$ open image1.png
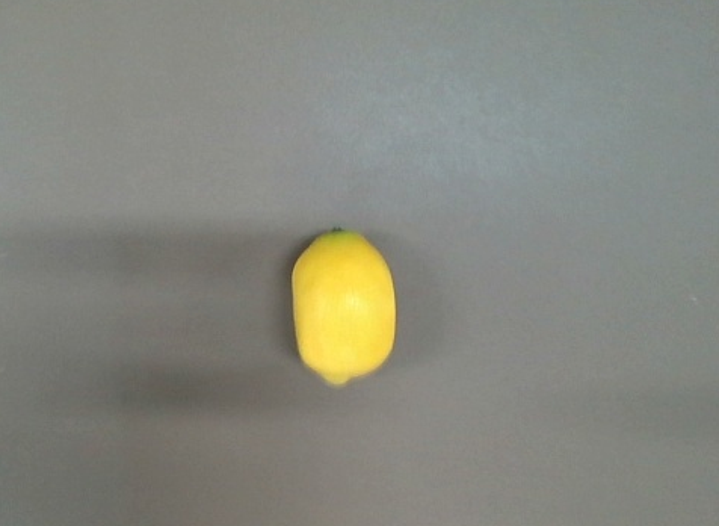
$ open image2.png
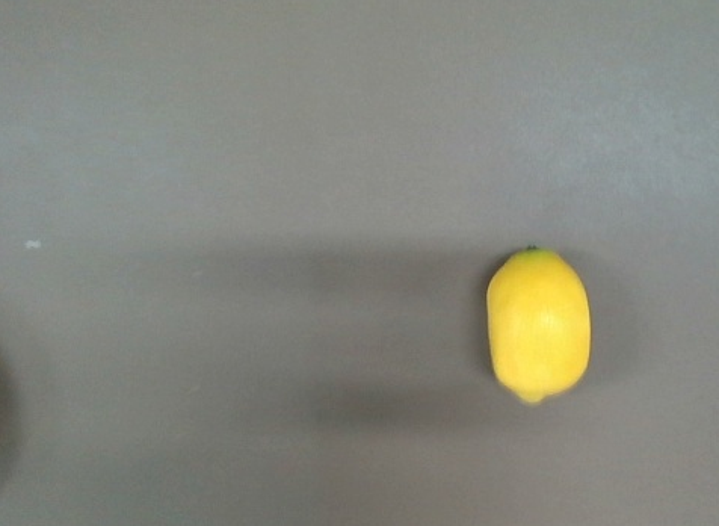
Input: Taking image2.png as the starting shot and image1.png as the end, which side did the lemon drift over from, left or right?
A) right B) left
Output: A
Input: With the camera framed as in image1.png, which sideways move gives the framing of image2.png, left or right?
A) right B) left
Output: B
